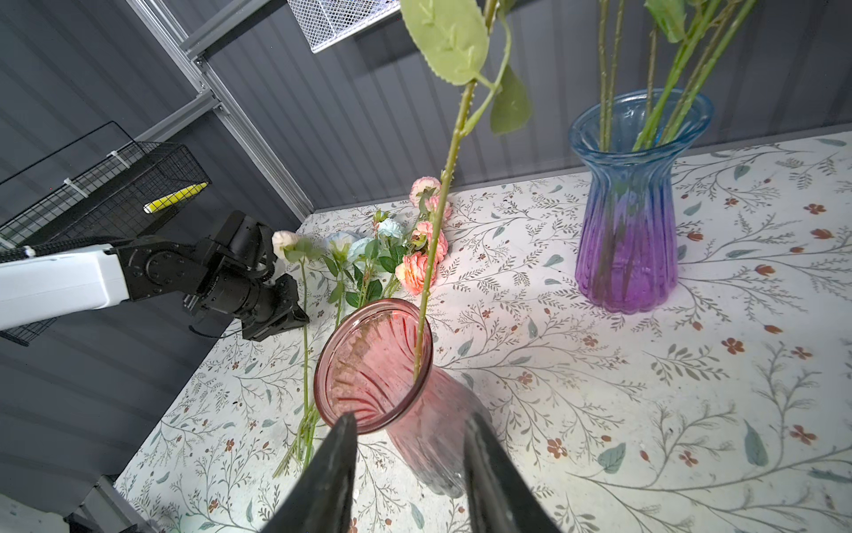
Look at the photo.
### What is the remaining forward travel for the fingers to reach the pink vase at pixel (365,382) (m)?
0.122 m

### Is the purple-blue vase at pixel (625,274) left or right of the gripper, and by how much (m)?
right by 0.242 m

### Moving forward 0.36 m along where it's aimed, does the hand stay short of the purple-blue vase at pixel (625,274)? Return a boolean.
false

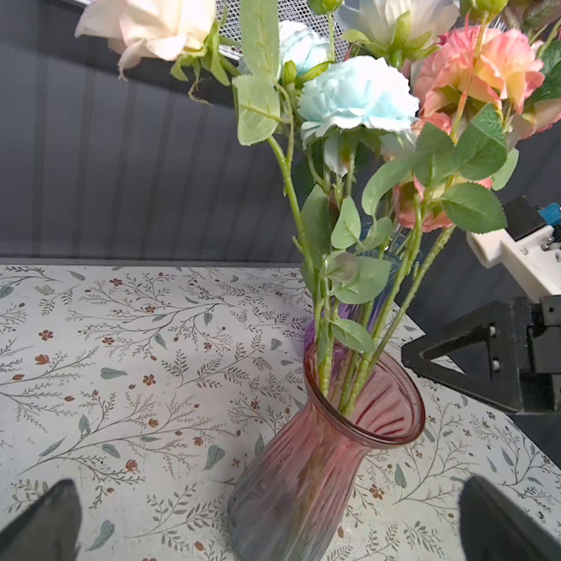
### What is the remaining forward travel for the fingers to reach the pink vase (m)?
0.142 m

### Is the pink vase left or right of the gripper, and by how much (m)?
right by 0.022 m

